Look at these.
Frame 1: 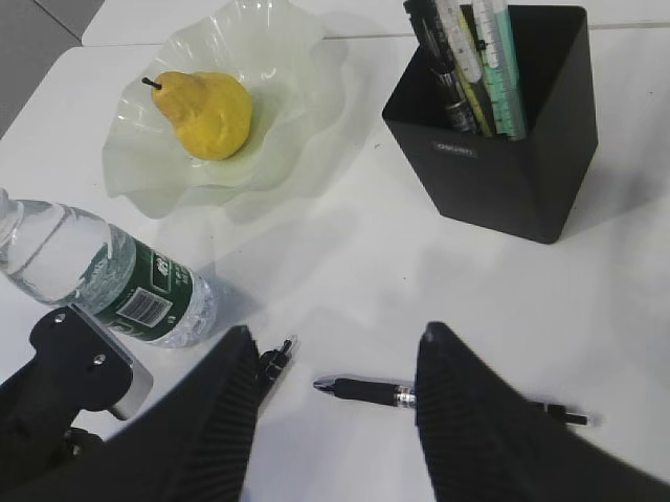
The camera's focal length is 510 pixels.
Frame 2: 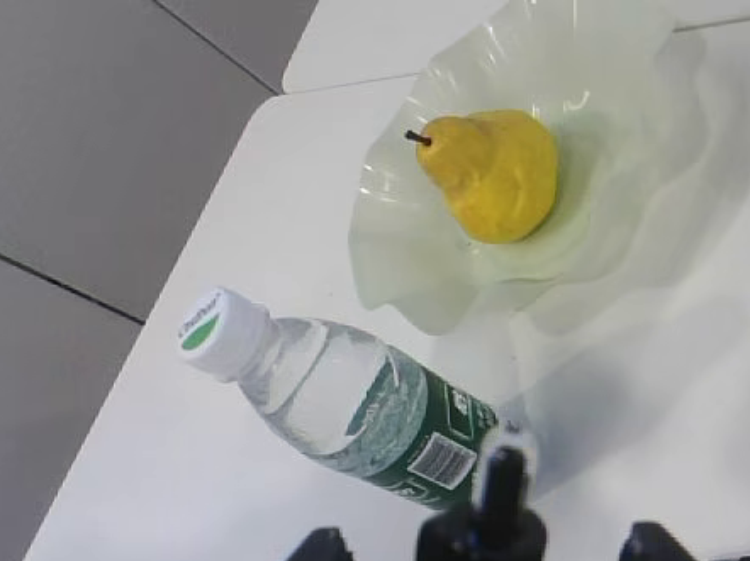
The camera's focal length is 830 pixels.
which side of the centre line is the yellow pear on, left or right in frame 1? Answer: left
